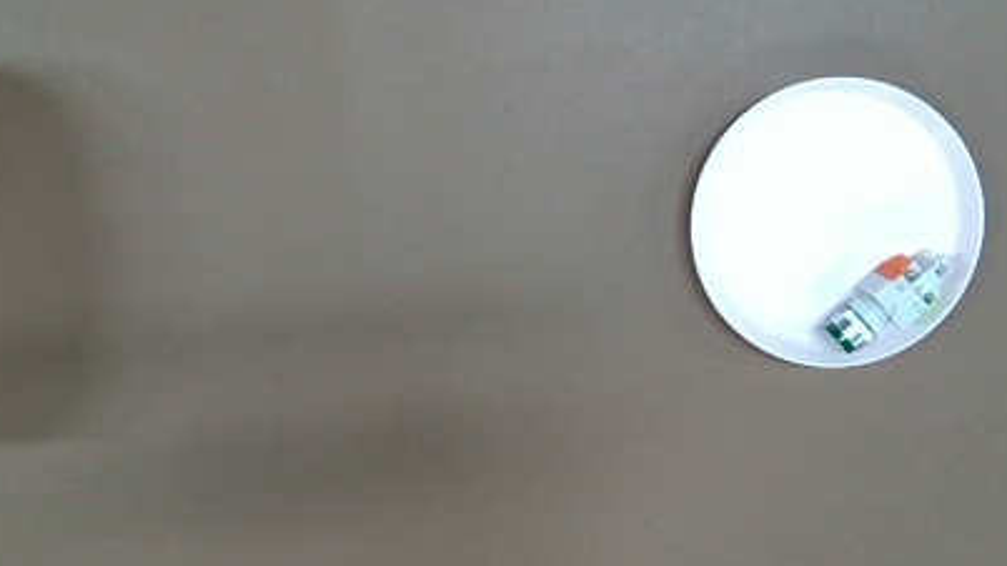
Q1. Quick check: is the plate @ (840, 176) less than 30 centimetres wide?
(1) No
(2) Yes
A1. 2

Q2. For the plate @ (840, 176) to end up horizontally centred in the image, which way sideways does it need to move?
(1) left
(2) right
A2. 1

